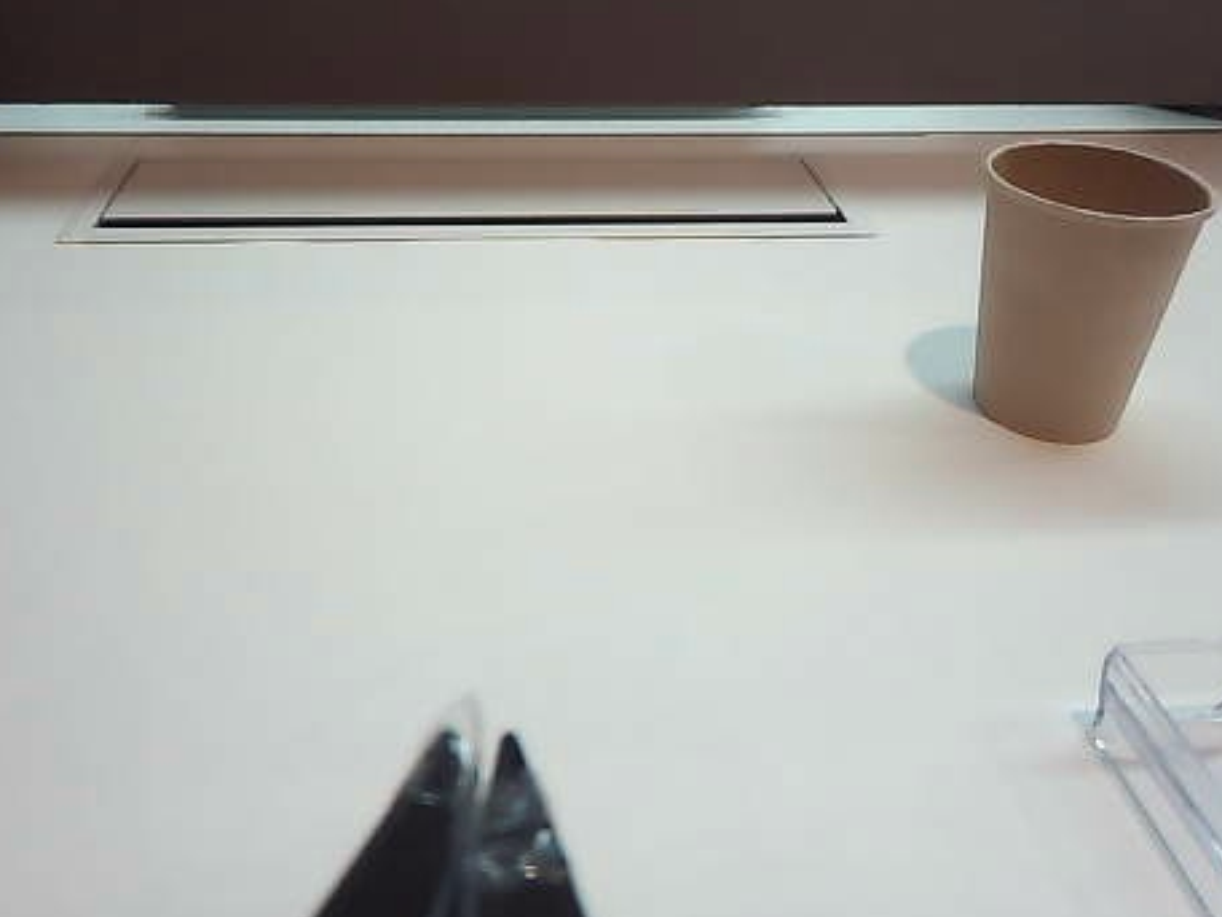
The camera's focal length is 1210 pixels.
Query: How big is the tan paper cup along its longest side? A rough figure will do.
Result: Approx. 11 centimetres
